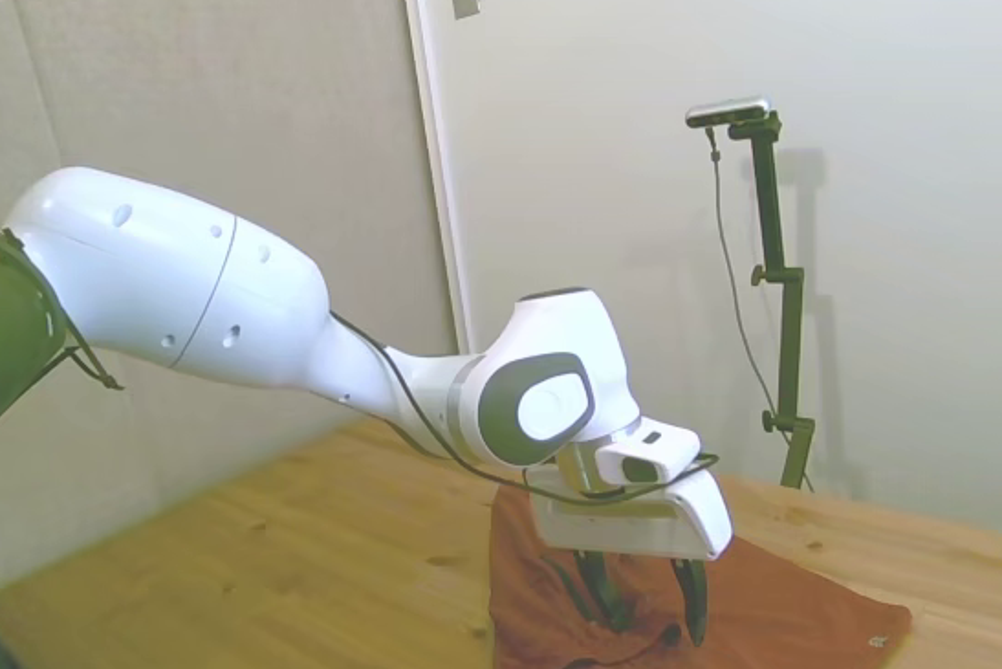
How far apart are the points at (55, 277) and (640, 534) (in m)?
0.50
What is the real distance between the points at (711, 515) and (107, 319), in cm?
47.2
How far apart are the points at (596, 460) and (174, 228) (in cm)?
38.4
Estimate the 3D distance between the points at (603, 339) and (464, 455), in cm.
15.5
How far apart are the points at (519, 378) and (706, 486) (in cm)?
19.0
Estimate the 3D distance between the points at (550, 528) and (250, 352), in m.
0.39
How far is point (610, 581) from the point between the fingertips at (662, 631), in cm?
6.4
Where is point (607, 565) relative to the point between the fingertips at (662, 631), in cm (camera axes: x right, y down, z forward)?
-5.0, -5.7, 1.9
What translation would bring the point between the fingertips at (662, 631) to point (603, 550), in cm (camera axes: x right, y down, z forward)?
-5.4, -7.2, 1.8
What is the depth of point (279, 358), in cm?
47.3
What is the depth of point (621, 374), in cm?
64.0
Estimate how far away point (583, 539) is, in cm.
70.4
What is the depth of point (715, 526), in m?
0.61
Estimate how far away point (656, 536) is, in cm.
64.5
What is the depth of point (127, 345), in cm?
44.6
